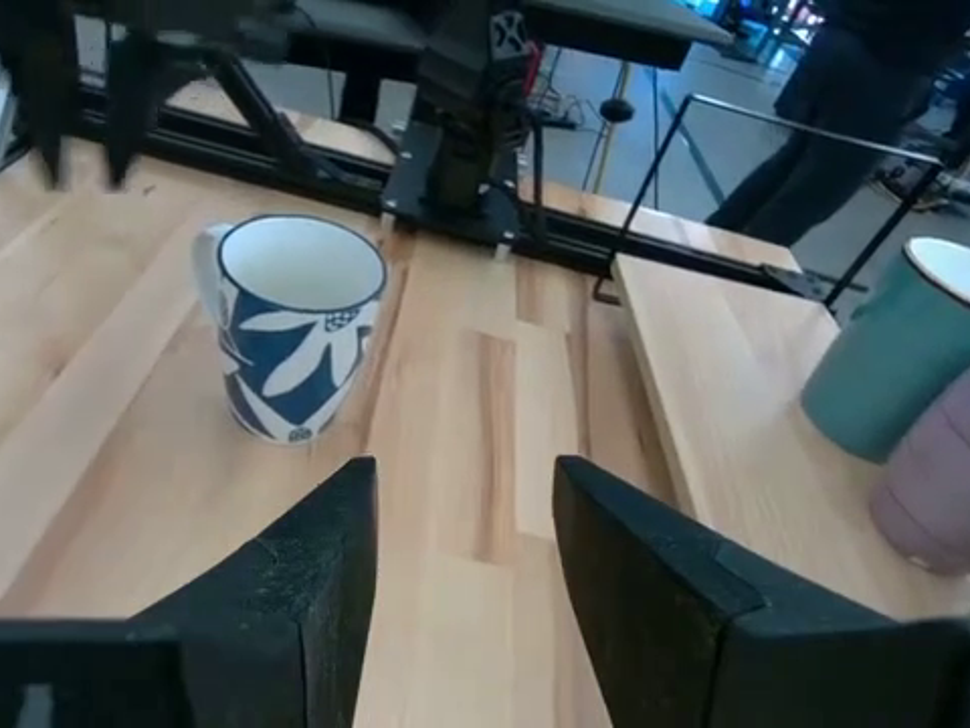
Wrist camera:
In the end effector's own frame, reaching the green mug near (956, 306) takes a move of 0.286 metres to the right, 0.037 metres down and 0.247 metres forward.
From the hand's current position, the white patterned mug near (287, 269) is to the left.
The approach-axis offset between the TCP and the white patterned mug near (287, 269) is 0.264 metres.
